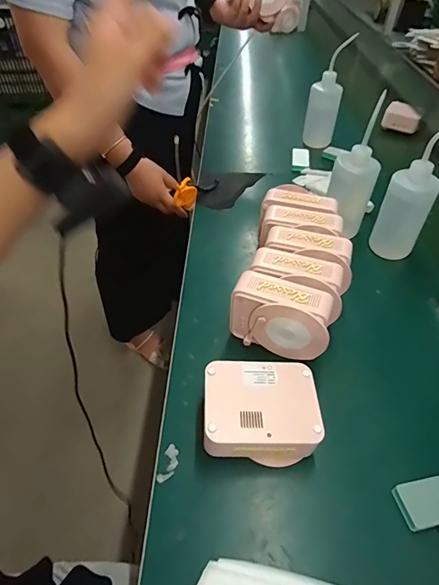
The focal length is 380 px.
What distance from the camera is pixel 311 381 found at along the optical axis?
43.8cm

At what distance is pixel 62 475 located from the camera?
130.3 cm

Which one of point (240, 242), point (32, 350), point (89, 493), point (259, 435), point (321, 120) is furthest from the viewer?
point (32, 350)

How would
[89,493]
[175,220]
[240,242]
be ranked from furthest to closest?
[89,493], [175,220], [240,242]

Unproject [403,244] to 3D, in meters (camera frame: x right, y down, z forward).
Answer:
(0.320, -0.084, 0.653)

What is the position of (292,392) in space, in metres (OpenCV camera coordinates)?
(0.083, 0.114, 0.429)

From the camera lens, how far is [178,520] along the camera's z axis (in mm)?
382

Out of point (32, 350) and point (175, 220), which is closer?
point (175, 220)

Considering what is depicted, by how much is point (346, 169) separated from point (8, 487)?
1.385 m

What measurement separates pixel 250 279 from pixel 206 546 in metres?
0.298

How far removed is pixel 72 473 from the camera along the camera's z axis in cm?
131.3

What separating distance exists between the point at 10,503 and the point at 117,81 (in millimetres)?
1406

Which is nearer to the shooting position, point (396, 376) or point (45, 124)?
point (45, 124)

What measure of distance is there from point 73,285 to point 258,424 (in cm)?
123.5

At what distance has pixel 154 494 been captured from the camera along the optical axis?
15.76 inches

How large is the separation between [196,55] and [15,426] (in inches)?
51.06

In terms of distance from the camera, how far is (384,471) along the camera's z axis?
0.510 meters

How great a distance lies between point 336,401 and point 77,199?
1.590 ft

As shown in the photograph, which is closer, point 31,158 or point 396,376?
point 31,158

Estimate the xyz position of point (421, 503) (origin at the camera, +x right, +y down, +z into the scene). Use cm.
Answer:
(20.7, 21.7, 38.6)

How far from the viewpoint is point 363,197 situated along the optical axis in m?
0.664

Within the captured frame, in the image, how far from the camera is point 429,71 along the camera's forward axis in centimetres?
151.2

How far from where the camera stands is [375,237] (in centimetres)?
66.2
